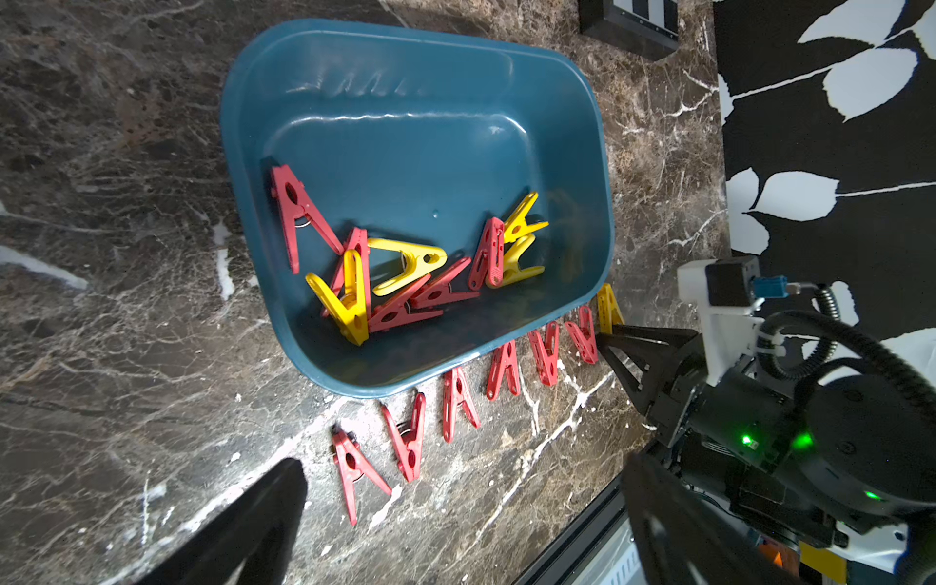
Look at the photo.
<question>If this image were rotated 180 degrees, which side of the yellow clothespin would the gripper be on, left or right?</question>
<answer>right</answer>
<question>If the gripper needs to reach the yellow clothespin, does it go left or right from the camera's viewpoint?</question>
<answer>right</answer>
